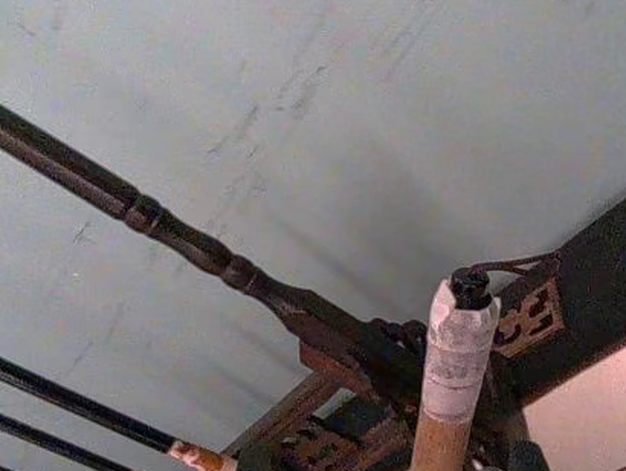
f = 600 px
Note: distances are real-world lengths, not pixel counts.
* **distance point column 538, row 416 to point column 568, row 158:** 13.5 cm
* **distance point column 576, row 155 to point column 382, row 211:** 10.9 cm
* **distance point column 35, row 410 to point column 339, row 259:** 30.8 cm
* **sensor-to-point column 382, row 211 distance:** 34.4 cm
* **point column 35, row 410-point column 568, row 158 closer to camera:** point column 568, row 158
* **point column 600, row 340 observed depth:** 27.2 cm
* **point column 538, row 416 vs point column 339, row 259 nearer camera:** point column 538, row 416
